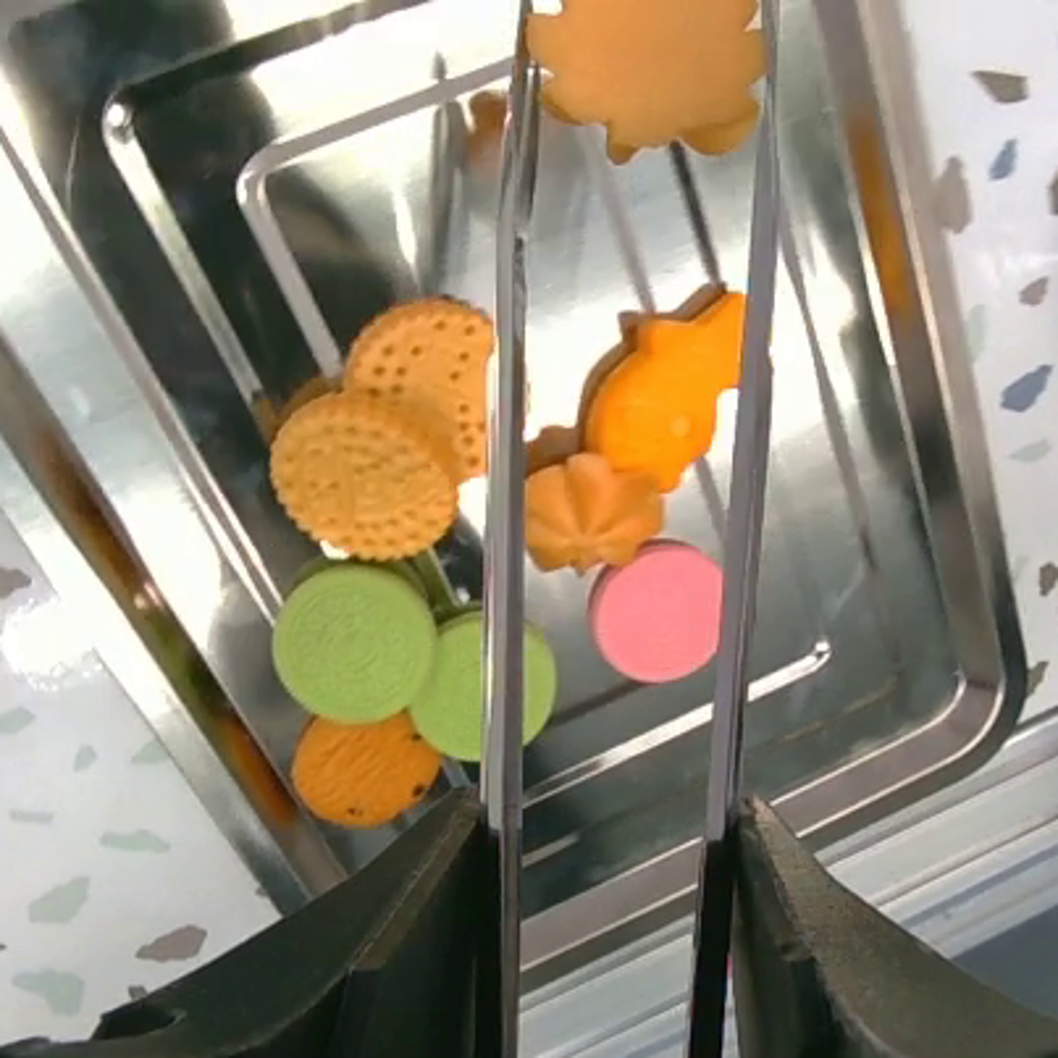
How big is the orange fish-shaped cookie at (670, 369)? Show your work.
Physical size ≈ 5.7 cm
Opposite edges: (623, 471), (706, 292)
Size in pixels = sqrt((706 - 623)^2 + (471 - 292)^2) = 197 px
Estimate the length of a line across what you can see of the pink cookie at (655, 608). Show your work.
Physical size ≈ 4.4 cm
Opposite edges: (655, 544), (655, 681)
Size in pixels = 681 - 544 = 137 px
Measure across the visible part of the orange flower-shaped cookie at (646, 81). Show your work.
Physical size ≈ 3.6 cm
Opposite edges: (550, 81), (757, 81)
Size in pixels = 757 - 550 = 207 px
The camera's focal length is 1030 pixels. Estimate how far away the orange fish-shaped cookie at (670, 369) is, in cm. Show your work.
Depth = focal length * physical size / size in pixels = 1030 * 5.7 / 197 = 29.8 cm
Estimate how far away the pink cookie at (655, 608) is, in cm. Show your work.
Depth = focal length * physical size / size in pixels = 1030 * 4.4 / 137 = 33.1 cm
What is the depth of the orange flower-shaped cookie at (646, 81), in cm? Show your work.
Depth = focal length * physical size / size in pixels = 1030 * 3.6 / 207 = 17.9 cm
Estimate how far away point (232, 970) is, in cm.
8.3
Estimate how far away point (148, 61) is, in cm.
23.2
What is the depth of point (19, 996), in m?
0.310
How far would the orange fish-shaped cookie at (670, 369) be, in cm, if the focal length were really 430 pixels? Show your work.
Depth = focal length * physical size / size in pixels = 430 * 5.7 / 197 = 12.4 cm
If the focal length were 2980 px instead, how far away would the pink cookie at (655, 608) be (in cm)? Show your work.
Depth = focal length * physical size / size in pixels = 2980 * 4.4 / 137 = 95.7 cm
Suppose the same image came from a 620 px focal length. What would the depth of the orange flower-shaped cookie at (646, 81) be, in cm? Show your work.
Depth = focal length * physical size / size in pixels = 620 * 3.6 / 207 = 10.8 cm
